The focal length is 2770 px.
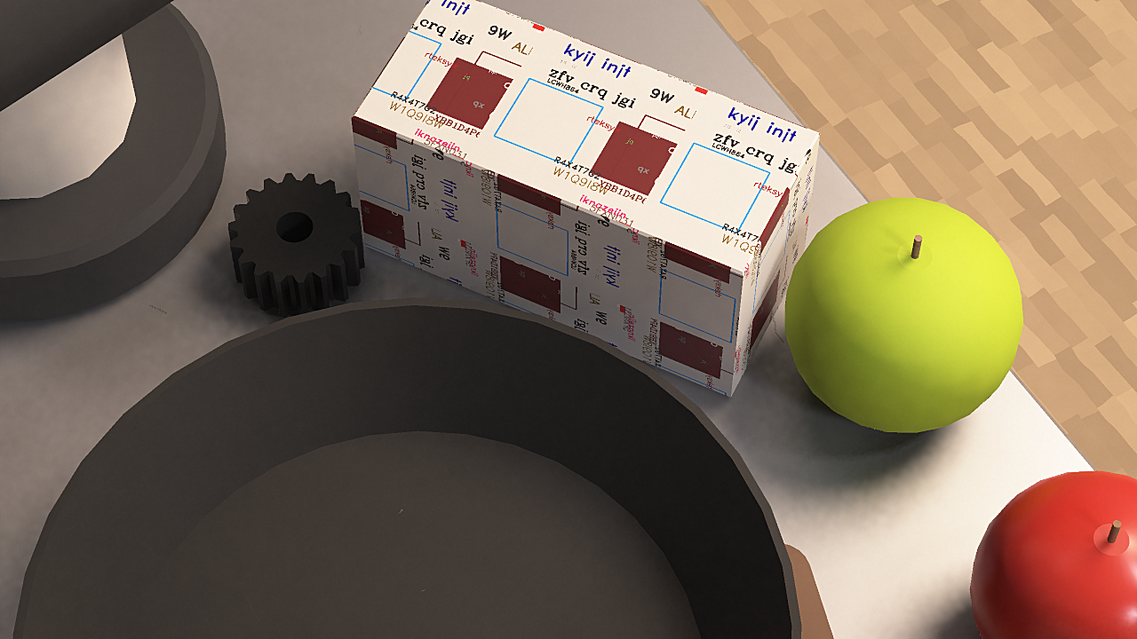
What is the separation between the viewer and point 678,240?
883mm

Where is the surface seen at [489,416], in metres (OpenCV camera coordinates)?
(-0.026, 0.032, 0.923)

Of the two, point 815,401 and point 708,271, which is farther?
point 815,401

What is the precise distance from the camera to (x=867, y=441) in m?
0.934

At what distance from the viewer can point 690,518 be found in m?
0.893

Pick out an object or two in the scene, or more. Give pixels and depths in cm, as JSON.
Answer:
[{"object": "box", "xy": [584, 188], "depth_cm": 89.3}]

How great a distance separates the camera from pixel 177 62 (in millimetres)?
973

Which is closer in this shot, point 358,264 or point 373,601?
point 373,601

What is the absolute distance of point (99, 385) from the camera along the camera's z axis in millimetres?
944

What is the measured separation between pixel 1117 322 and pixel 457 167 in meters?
1.136

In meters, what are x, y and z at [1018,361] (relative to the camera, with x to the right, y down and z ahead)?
(0.314, 0.029, 1.939)

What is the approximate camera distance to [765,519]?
0.865 metres

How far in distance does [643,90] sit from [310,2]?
174mm

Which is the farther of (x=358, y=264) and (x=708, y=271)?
(x=358, y=264)

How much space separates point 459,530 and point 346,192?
0.131 metres

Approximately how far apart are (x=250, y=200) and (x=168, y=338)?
0.056 m

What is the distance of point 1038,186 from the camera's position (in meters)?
2.018

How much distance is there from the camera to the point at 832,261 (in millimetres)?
894
